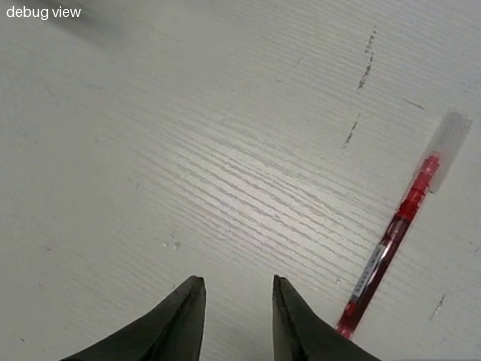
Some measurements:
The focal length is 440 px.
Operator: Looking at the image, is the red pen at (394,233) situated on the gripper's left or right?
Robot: Compared with the jaws, the red pen at (394,233) is off to the right.
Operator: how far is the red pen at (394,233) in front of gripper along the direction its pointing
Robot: Depth-wise, along the approach, the red pen at (394,233) lies in front of the fingers by 65 millimetres.
